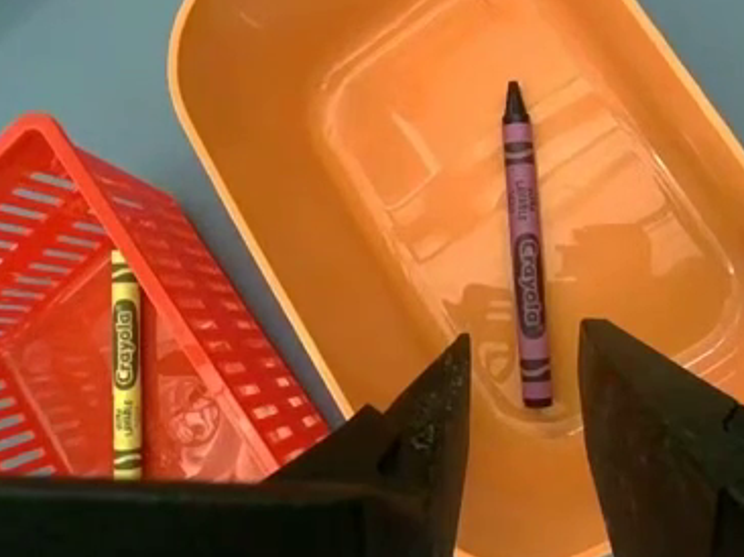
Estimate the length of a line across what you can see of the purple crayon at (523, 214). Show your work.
Actual span ≈ 9.4 cm
Edge pixels: (514, 82), (537, 408)
Apparent span = √((537 - 514)² + (408 - 82)²) = 327 px
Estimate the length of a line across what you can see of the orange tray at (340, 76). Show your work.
Actual span ≈ 10.5 cm
Edge pixels: (311, 356), (681, 67)
Apparent span = √((681 - 311)² + (356 - 67)²) = 469 px
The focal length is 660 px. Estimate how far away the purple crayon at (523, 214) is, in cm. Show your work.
Depth = focal length · actual span / apparent span = 660 · 9.4 / 327 = 19.0 cm
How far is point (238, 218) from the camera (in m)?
0.149
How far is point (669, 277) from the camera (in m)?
0.184
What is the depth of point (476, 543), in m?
0.138
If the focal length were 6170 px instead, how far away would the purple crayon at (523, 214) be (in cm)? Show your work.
Depth = focal length · actual span / apparent span = 6170 · 9.4 / 327 = 177.4 cm
